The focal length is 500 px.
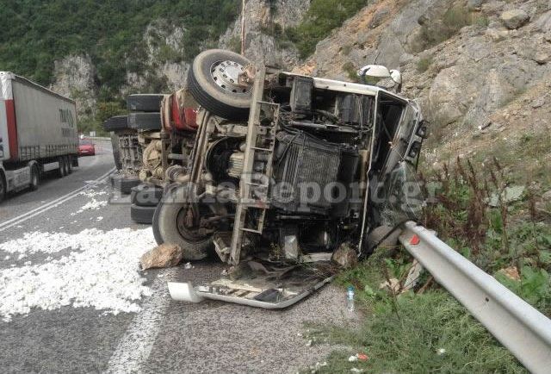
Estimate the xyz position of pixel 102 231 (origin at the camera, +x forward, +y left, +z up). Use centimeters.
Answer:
(720, 249, -64)

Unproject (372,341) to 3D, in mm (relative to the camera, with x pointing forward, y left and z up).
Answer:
(3189, -616, -983)

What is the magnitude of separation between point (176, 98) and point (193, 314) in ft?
15.9

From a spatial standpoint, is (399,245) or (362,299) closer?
(362,299)

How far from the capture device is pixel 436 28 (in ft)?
55.4

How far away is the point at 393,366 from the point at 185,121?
19.7 feet

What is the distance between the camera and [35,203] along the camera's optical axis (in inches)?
436

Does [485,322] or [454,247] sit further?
[454,247]

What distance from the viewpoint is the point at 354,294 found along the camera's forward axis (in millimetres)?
4188

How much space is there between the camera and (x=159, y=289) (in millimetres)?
4648

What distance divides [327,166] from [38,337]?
2.69m

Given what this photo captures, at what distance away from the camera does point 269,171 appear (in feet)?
14.8

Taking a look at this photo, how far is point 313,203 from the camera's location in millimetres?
4562

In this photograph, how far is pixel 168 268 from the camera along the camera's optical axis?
5352mm

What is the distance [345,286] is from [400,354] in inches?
57.6

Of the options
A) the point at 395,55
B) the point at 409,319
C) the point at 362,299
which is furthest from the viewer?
the point at 395,55

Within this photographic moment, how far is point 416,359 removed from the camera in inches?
114

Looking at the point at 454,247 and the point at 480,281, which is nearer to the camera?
the point at 480,281

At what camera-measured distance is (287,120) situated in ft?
15.6

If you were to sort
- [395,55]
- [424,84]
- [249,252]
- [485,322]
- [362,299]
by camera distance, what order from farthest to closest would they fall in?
[395,55], [424,84], [249,252], [362,299], [485,322]

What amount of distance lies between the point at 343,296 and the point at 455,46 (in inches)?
470

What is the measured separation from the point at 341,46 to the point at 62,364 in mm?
25477

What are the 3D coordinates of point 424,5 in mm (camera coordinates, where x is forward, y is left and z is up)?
(20000, -5961, 7232)
